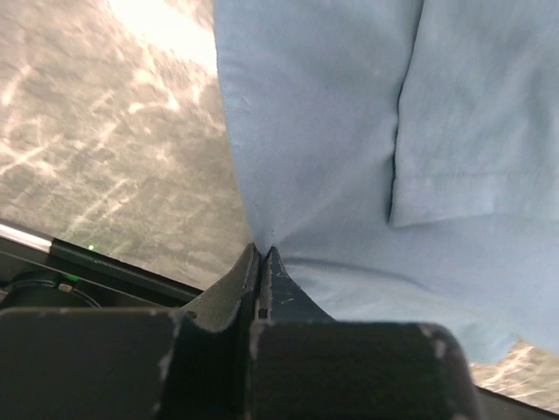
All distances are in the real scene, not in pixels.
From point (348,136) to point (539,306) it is 19 cm.
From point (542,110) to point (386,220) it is 9 cm.
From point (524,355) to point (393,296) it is 16 cm.
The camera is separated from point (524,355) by 29 cm.
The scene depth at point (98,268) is 23 cm.
